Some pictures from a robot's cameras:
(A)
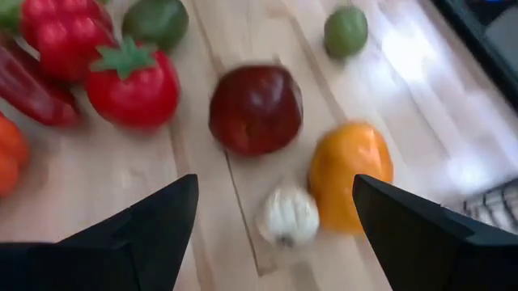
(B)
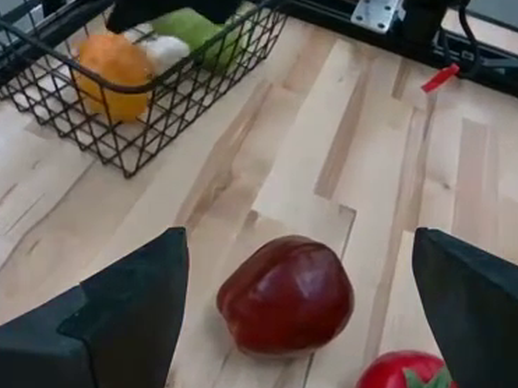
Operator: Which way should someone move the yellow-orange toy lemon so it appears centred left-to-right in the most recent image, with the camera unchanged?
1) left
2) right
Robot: 2)
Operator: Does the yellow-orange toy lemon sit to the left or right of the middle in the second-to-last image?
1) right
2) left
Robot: 1)
